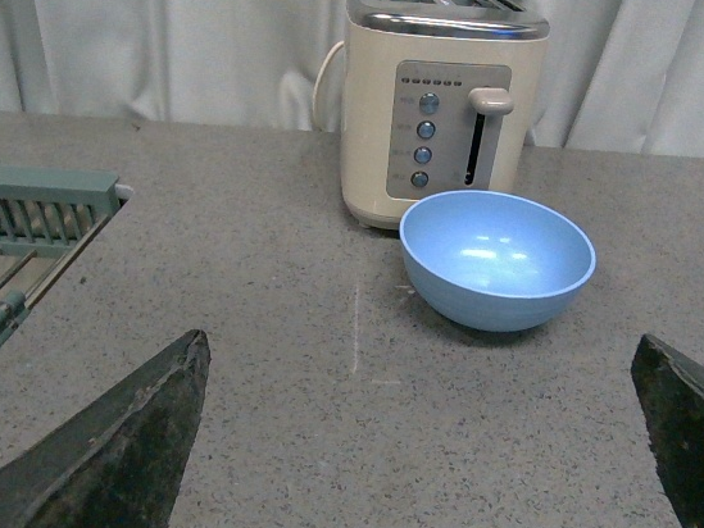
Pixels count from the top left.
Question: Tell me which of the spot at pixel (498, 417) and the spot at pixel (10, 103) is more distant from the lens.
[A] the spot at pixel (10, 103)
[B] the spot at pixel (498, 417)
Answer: A

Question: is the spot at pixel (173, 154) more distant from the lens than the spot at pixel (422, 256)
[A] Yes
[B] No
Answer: A

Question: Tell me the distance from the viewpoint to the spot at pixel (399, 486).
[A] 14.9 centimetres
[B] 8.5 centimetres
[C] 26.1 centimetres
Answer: C

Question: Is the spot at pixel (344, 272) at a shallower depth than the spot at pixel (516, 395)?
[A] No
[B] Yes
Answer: A

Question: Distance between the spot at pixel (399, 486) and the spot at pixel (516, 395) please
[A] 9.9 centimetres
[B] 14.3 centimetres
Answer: A

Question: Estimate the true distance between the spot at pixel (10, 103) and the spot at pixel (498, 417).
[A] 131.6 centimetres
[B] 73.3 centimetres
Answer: B

